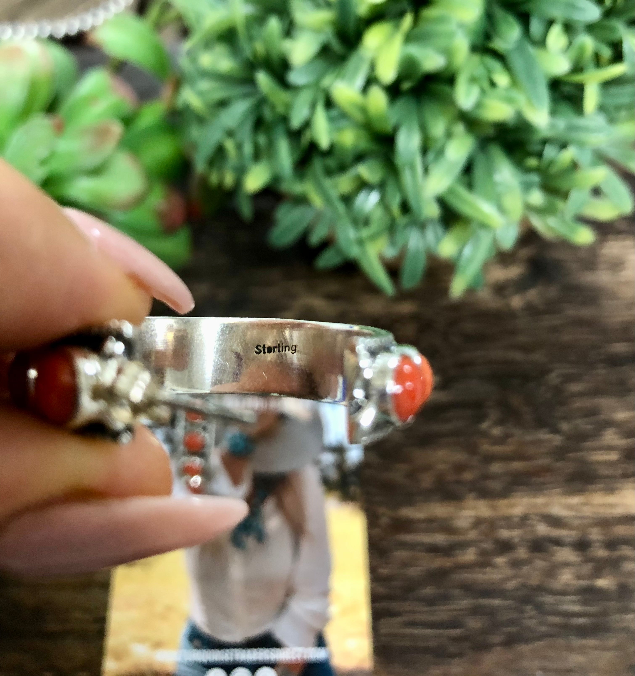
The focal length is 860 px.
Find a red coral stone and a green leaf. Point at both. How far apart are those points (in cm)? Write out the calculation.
Red coral stone: at (55, 386), depth ≈ 9.1 cm
Green leaf: at (411, 157), depth ≈ 13.7 cm
Difference in the image plane ≈ 5.4 cm
Depth difference = 13.7 - 9.1 = 4.6 cm
Total distance = √(difference in the image plane² + depth difference²) = √(5.4² + 4.6²) = 7.1 cm
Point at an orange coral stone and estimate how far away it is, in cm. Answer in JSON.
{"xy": [411, 385], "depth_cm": 10.6}
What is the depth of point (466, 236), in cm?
14.8
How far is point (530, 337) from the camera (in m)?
0.173
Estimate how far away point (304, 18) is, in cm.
13.4
